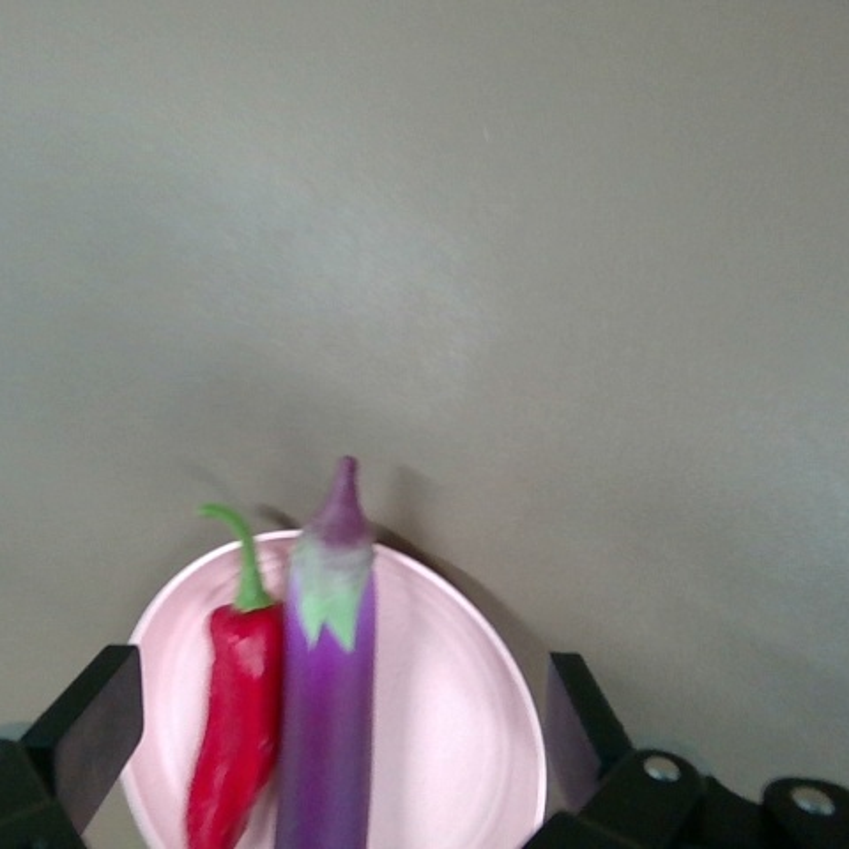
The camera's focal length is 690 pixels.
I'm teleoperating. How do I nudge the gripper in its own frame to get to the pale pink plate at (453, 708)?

Right: 0.040 m; down: 0.074 m; forward: 0.136 m

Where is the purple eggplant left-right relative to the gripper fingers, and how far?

Left: 0.012 m

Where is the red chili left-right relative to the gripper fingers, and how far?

Left: 0.054 m

